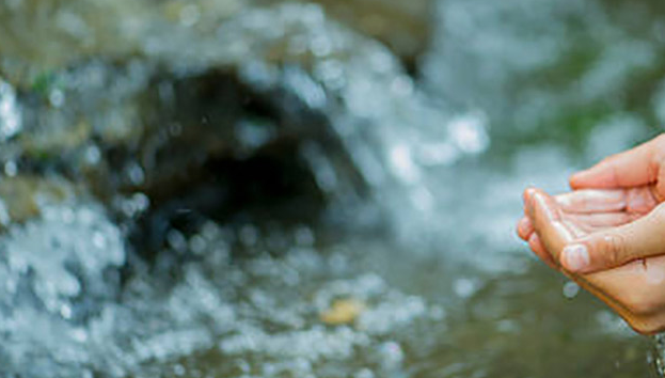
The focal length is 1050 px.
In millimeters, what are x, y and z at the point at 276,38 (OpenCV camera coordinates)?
(-207, -561, 3950)

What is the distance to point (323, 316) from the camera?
3097mm

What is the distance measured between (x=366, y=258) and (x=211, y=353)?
800mm

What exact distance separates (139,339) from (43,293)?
36 cm

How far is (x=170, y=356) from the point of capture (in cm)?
286

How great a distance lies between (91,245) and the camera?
3294 mm

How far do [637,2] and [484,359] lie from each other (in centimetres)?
339

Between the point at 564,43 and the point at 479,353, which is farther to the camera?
the point at 564,43

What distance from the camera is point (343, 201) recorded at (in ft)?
12.8

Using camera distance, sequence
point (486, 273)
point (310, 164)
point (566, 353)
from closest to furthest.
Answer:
point (566, 353), point (486, 273), point (310, 164)

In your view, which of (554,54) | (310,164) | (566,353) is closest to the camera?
(566,353)

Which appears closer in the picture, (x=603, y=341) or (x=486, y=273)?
(x=603, y=341)

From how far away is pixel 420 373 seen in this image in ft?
9.03

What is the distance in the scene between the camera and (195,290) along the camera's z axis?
326cm

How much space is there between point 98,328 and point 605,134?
2212 millimetres

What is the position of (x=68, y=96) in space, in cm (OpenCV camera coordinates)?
(-84, -30, 342)

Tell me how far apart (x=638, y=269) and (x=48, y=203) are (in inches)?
75.7

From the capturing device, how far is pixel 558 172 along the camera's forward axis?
3.96 m

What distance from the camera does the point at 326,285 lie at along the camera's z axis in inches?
130

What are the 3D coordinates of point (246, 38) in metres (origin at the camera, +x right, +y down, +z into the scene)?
(-0.32, -0.55, 3.88)

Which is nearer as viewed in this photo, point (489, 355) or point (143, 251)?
point (489, 355)

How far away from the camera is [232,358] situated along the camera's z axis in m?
2.85

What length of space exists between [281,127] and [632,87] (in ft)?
5.65
